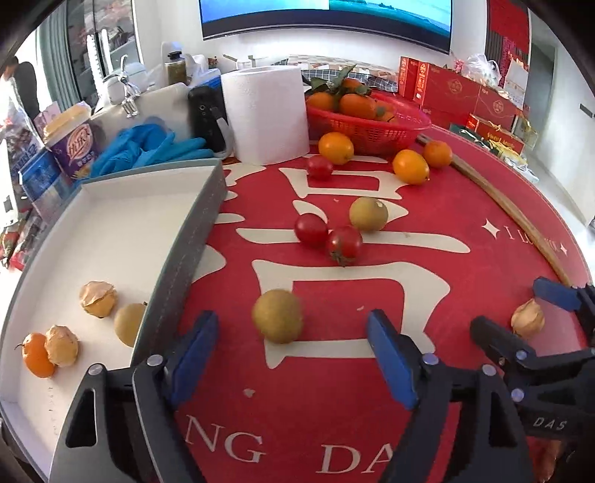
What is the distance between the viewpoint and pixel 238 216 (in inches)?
6.92

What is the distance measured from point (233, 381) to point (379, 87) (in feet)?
5.36

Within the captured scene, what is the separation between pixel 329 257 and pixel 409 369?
0.304ft

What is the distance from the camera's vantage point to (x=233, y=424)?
0.09 metres

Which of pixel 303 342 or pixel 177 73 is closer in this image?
pixel 303 342

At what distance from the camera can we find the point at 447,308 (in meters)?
0.12

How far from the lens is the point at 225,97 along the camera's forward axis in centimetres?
17.6

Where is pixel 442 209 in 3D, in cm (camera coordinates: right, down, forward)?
(14.0, -4.1, 17.7)

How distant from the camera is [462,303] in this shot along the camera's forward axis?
120 mm

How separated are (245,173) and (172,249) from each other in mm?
130

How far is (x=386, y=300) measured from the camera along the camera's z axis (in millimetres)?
128

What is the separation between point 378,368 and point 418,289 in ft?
0.19

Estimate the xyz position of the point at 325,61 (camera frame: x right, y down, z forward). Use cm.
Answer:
(22.4, -127.1, 110.0)

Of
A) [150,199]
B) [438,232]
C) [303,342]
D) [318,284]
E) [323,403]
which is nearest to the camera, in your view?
[323,403]

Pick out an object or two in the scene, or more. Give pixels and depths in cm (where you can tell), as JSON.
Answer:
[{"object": "brown-green round fruit", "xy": [277, 316], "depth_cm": 10.4}, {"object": "white tray", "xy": [186, 253], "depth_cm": 12.8}, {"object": "small orange", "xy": [35, 355]}, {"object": "paper roll", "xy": [266, 115], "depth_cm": 18.1}]

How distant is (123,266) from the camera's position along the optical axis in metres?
0.15

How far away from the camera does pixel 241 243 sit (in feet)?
0.52

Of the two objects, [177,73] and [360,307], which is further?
[177,73]
